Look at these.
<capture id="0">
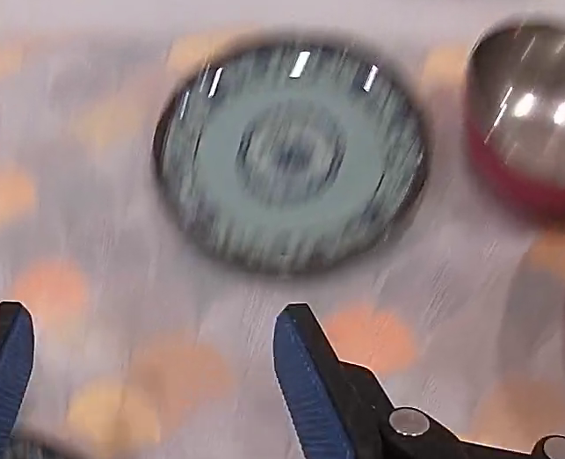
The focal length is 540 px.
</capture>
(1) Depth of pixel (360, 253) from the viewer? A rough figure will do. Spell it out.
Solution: twelve inches
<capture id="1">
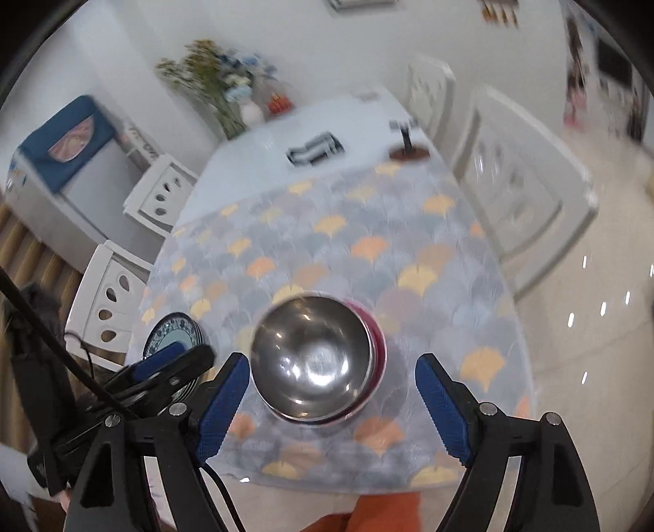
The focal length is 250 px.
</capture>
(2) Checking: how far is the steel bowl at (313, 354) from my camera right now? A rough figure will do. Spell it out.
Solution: nine inches
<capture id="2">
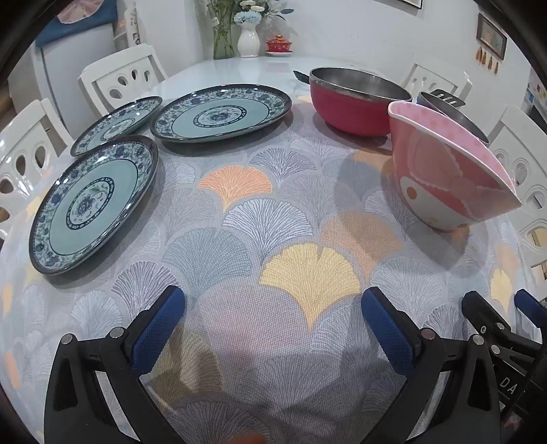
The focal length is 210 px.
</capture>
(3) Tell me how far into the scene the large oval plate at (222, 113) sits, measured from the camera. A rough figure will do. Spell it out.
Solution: nine inches
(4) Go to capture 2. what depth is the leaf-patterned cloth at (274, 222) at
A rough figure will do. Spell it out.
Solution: five inches
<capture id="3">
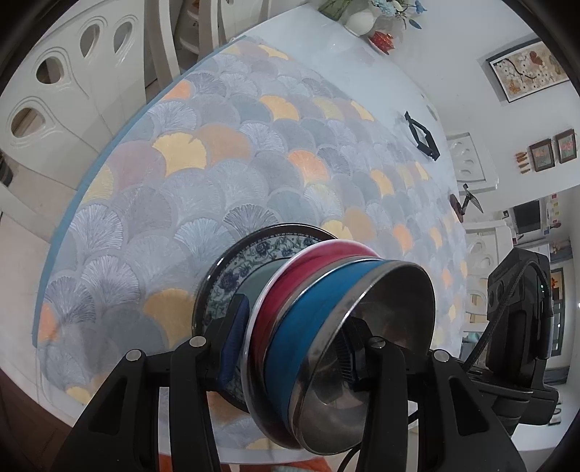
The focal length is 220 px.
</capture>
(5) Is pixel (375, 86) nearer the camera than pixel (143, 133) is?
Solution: no
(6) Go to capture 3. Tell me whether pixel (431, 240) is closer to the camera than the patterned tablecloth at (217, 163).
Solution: no
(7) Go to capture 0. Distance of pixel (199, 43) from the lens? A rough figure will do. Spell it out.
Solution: fifteen inches
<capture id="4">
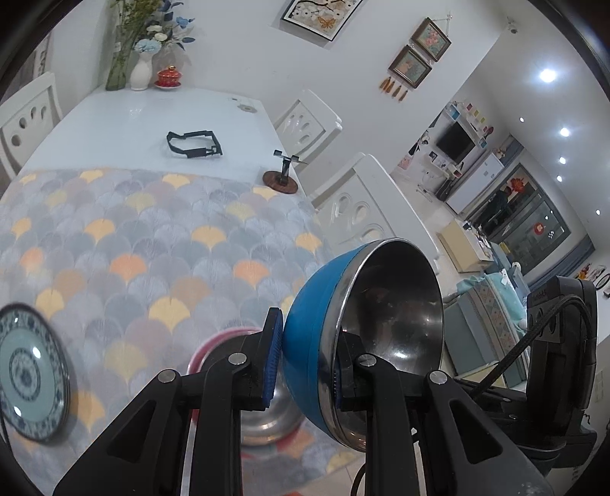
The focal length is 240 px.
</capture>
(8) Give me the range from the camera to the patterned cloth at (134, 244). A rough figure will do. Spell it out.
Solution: eleven inches
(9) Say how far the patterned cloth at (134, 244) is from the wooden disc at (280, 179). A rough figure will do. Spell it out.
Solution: fourteen inches
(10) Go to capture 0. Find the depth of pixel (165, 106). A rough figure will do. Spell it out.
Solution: thirteen inches
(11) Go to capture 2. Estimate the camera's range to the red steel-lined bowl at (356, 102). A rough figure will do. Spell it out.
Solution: six inches
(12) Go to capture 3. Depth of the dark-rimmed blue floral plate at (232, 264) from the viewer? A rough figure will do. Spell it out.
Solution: seven inches
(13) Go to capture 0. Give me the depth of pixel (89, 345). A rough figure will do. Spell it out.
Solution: eleven inches
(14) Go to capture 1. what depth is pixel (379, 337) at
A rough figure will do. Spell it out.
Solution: nine inches
